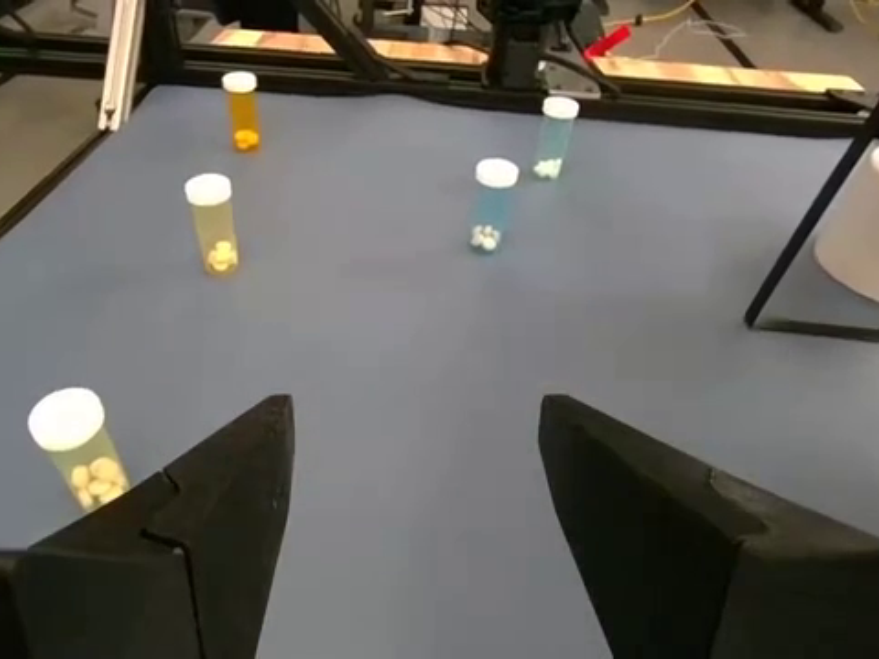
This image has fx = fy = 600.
Moving the center of a region of interest from the white cap seen at (495, 167) over to the pale yellow bottle seen at (209, 185), is the horizontal move to the left or right?
left
If my eyes are on the pale yellow bottle seen at (209, 185) and I'm where the camera is, should I glance left or right to spot the white cap seen at (495, 167)?
right
